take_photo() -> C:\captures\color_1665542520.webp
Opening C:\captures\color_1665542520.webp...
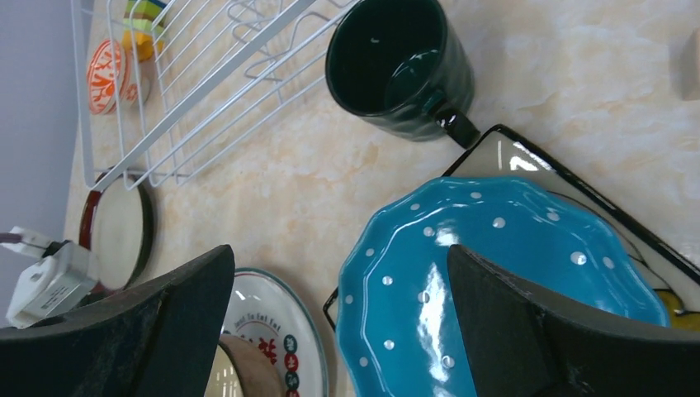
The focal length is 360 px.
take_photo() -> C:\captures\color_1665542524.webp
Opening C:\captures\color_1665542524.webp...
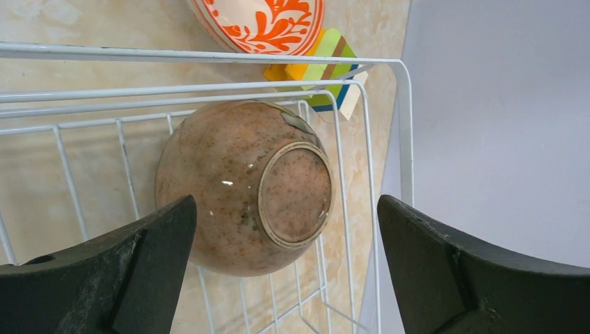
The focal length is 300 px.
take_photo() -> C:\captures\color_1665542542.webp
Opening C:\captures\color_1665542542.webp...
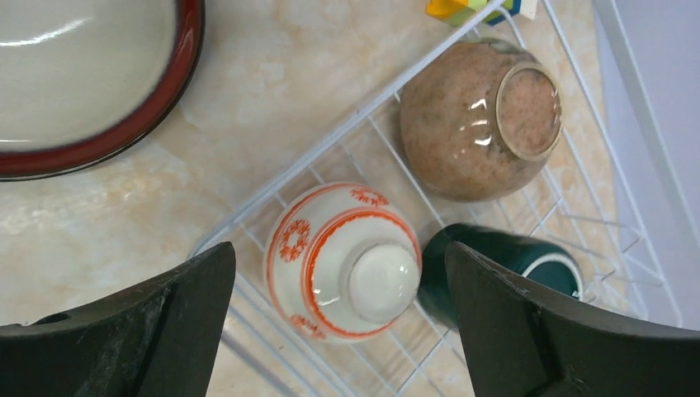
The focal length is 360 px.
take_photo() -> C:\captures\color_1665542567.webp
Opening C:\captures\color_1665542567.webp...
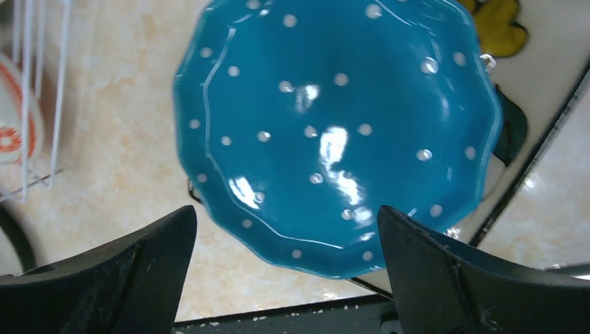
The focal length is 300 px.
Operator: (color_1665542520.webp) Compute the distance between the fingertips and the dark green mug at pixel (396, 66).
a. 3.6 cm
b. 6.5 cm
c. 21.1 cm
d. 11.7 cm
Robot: c
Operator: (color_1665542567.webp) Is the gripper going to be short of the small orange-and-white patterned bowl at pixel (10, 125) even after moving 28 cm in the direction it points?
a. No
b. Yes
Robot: a
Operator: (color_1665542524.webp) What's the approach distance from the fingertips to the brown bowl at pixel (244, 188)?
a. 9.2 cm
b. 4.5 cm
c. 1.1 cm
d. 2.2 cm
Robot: c
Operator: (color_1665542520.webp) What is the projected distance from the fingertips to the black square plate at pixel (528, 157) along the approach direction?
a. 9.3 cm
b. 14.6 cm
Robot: a
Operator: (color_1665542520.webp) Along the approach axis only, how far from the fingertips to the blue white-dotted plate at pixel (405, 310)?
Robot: 2.7 cm.
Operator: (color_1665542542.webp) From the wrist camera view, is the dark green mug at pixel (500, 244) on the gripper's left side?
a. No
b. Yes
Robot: a
